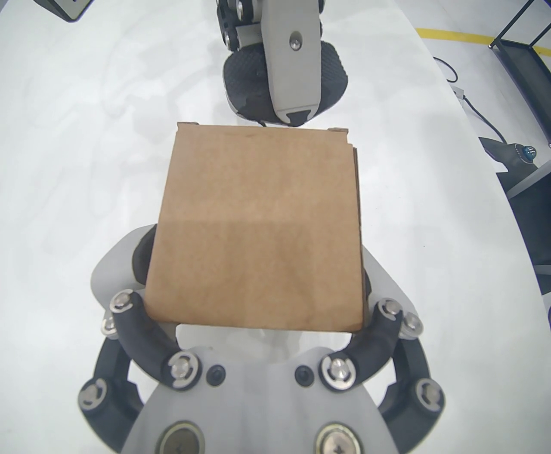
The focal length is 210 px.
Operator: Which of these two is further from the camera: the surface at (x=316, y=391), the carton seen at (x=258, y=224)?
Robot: the carton seen at (x=258, y=224)
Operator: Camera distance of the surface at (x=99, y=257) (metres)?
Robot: 0.150 m
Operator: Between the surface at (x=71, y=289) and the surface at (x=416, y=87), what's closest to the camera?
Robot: the surface at (x=71, y=289)
